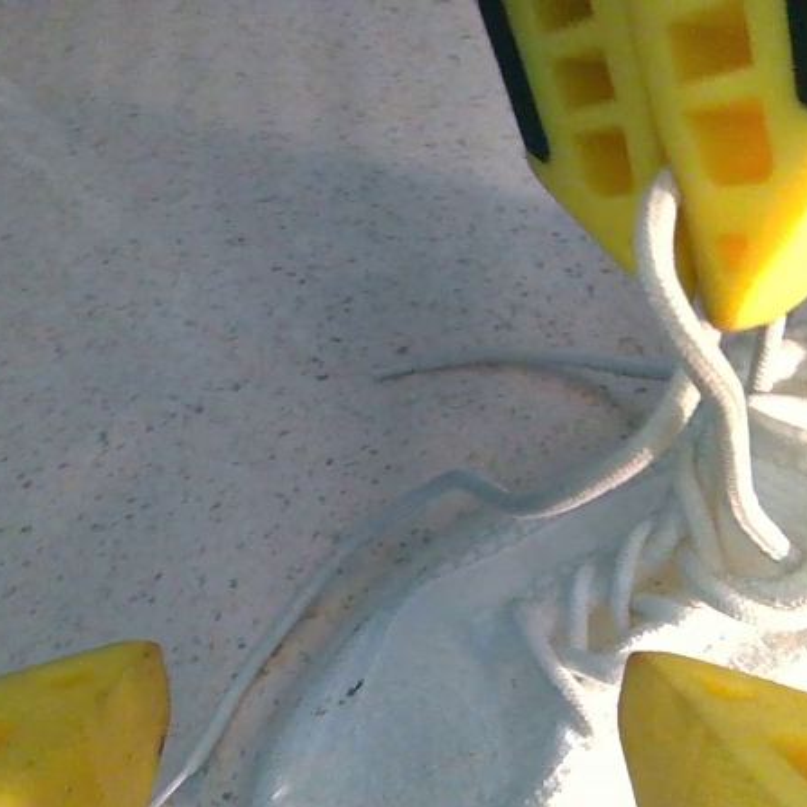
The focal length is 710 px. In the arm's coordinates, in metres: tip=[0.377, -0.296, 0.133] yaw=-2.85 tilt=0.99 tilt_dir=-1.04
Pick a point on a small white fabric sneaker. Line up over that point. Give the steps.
Small white fabric sneaker: at (753, 546)
Going straight down, the gripper lands at: (511, 735)
Gap right in the picture ≈ 0.054 m
Gap up in the picture ≈ 0.030 m
Picture right, in the arm's axes = (cos(yaw), sin(yaw)) = (cos(-2.85), sin(-2.85)) = (-0.958, -0.287)
Picture up, in the arm's axes = (-sin(yaw), cos(yaw)) = (0.287, -0.958)
Move = gap right × picture right + gap up × picture up = 0.054 × (-0.958, -0.287) + 0.030 × (0.287, -0.958) = (-0.043, -0.044) m
Goal = tip + move = (0.377, -0.296) + (-0.043, -0.044) = (0.334, -0.340) m
Distance to move = √((-0.043)² + (-0.044)²) = 0.062 m
Already lined up (within 0.02 m)? 0.062 ≥ 0.02, so no
